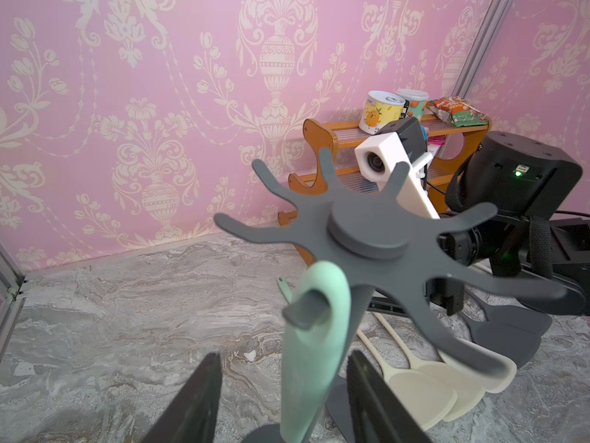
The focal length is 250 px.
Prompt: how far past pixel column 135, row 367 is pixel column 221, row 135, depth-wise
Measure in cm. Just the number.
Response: 15.5

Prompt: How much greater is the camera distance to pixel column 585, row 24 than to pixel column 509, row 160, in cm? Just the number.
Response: 35.9

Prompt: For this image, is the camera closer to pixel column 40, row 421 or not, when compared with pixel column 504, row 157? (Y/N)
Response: N.

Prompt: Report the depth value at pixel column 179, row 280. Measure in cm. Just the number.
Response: 55.4

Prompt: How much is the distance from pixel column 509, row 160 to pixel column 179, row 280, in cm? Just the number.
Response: 57.5

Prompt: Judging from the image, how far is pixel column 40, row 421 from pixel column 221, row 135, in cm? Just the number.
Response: 53.4

